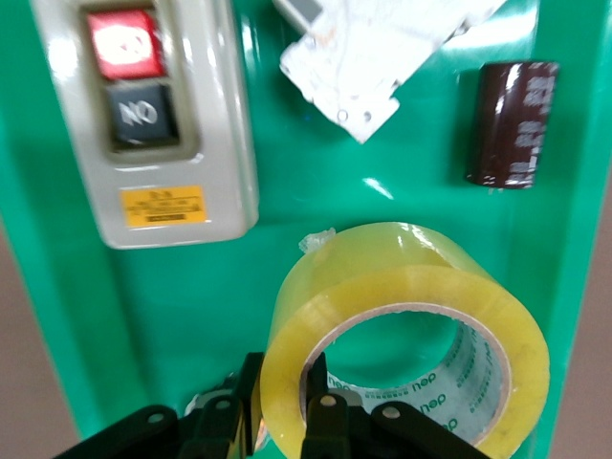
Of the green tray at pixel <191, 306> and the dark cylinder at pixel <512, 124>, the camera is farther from the green tray.
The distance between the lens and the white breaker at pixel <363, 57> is 13.4 cm.
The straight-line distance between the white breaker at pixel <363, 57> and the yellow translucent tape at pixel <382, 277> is 7.9 cm.
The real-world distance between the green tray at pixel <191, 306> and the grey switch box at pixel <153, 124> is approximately 11.4 cm.
